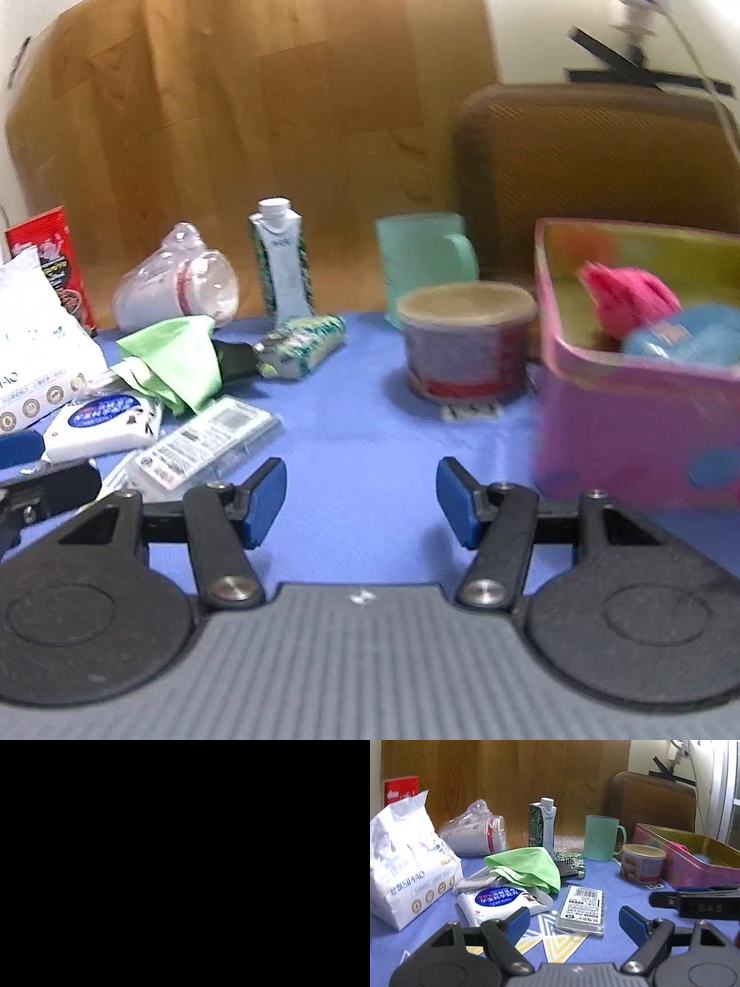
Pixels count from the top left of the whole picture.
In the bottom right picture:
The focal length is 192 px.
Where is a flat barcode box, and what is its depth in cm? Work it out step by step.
Position in the image: (582, 909)
Edges: (561, 906), (604, 913)
Span in pixels = √((604 - 561)² + (913 - 906)²) = 44 px
Real span ≈ 5.2 cm
Depth = focal length × real span / span in pixels = 192 × 5.2 / 44 = 22.7 cm
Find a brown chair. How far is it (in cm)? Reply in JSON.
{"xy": [652, 799], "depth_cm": 51.4}
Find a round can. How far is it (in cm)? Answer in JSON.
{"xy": [642, 863], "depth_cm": 31.7}
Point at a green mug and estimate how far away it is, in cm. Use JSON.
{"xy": [601, 837], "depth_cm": 42.9}
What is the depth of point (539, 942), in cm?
17.9
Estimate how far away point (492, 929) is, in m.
0.08
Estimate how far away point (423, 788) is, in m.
0.36
